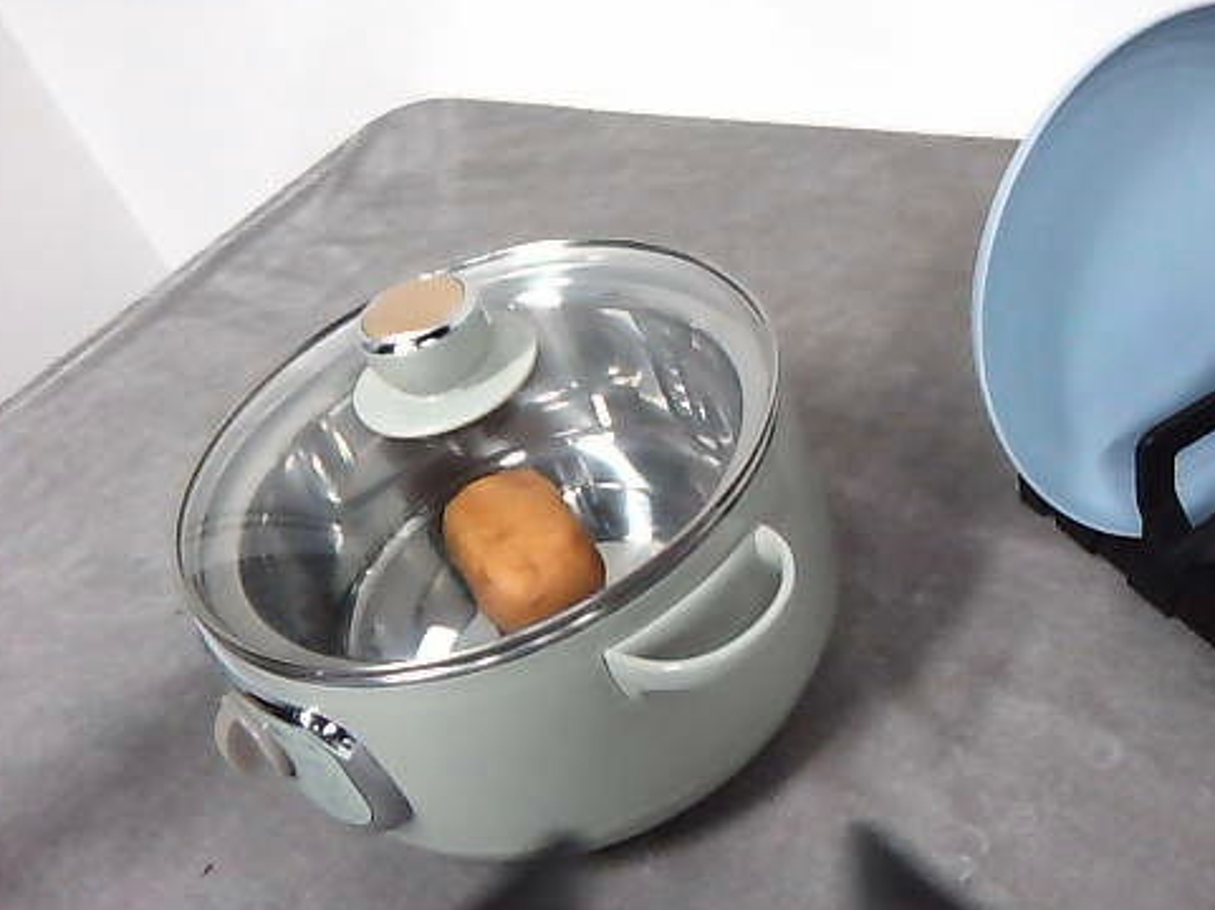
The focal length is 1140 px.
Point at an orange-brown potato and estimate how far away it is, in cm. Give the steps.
Position in the image: (524, 554)
Edge pixels: (464, 575), (572, 515)
Apparent size = √((572 − 464)² + (575 − 515)²) = 124 px
Actual size ≈ 5.0 cm
Depth = focal length × actual size ÷ apparent size = 1140 × 5.0 ÷ 124 = 46.0 cm
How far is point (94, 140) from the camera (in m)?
1.38
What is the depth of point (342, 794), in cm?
41.2
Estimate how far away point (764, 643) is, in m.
0.36
